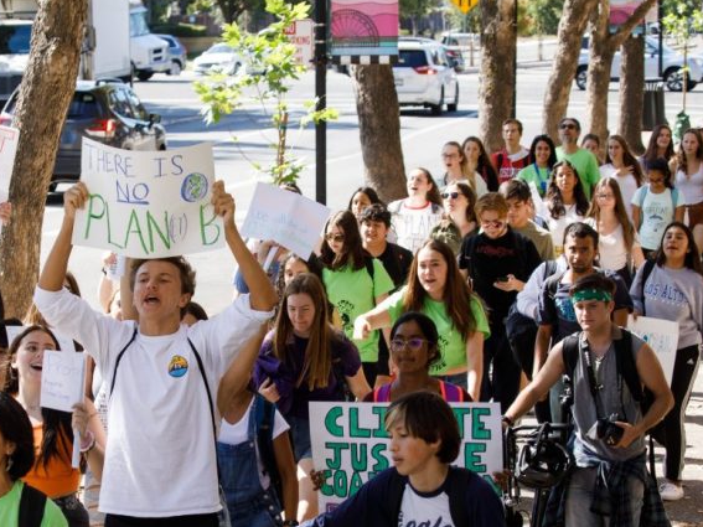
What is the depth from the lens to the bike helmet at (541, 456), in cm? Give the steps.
Opposite edges: (544, 424), (544, 488)
Physical size across the line of sight ≈ 29.8 cm
Size in the image = 488 - 424 = 64 px
Focal length ≈ 1780 px
Distance from the camera = focal length * physical size / size in the image = 1780 * 29.8 / 64 = 828.8 cm
